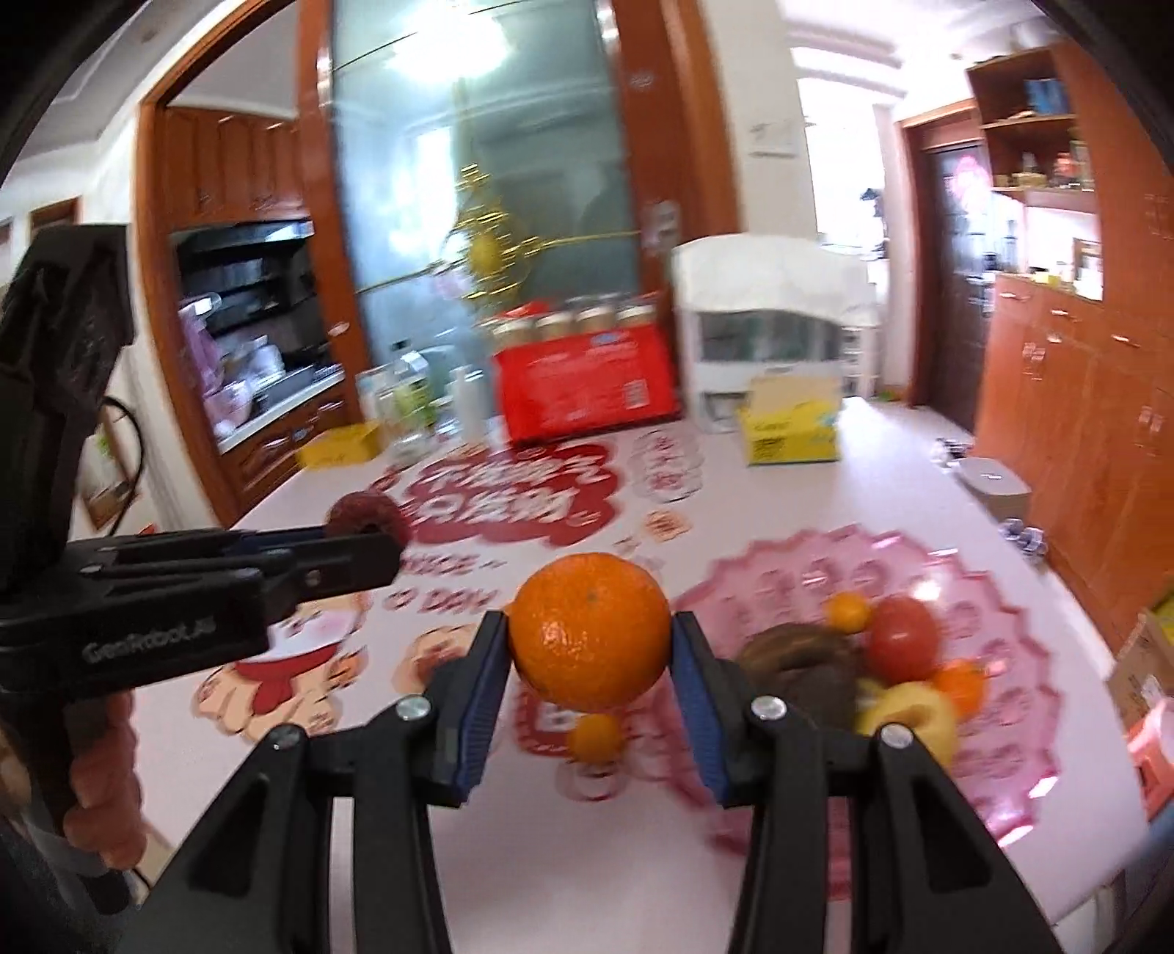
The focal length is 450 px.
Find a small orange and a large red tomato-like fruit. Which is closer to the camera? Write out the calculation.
Small orange: pixel (588, 621), depth ≈ 10.4 cm
Large red tomato-like fruit: pixel (902, 641), depth ≈ 22.3 cm
Depths: 10.4 < 22.3
Closer to the camera: small orange
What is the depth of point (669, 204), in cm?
65.4
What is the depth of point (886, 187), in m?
2.006
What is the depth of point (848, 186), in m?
2.242
